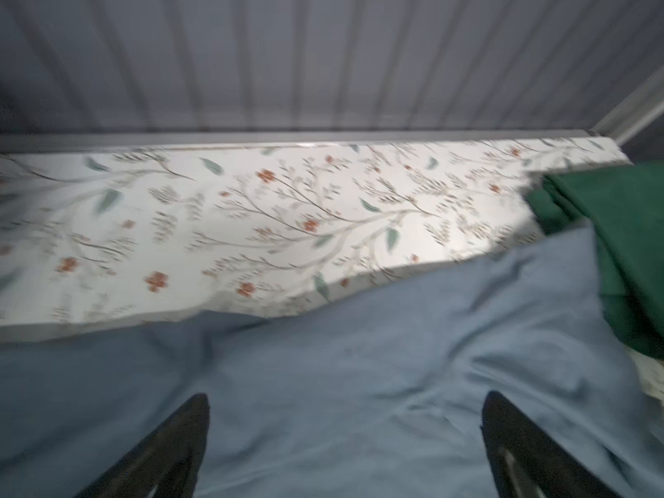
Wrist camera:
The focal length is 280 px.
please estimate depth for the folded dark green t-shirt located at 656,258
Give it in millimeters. roughly 308 millimeters
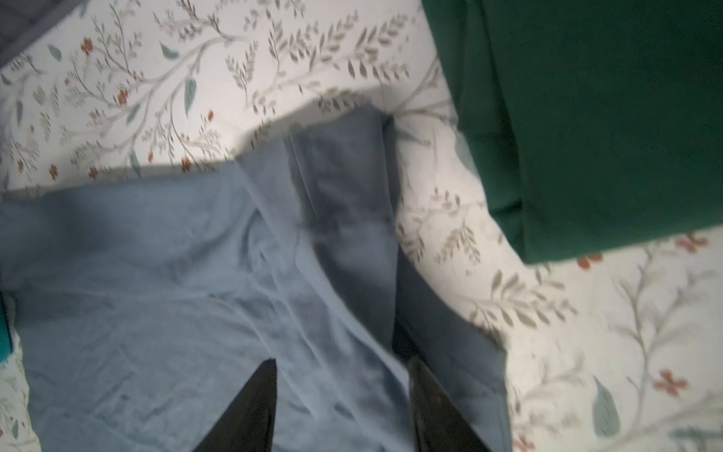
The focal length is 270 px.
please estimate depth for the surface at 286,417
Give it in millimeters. roughly 231 millimeters
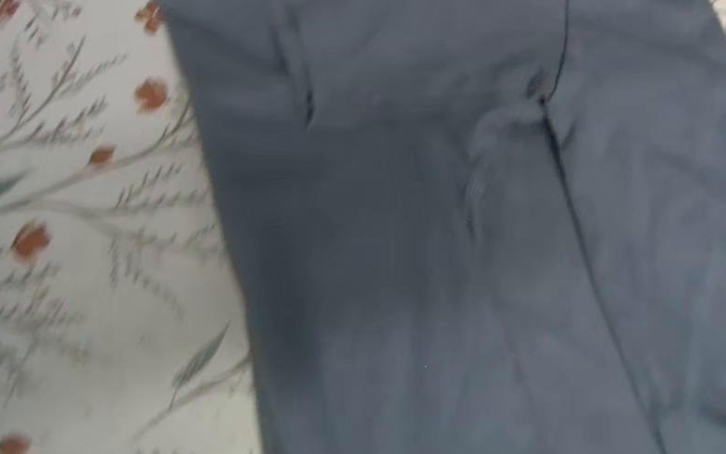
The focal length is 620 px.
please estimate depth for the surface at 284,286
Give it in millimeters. roughly 272 millimeters
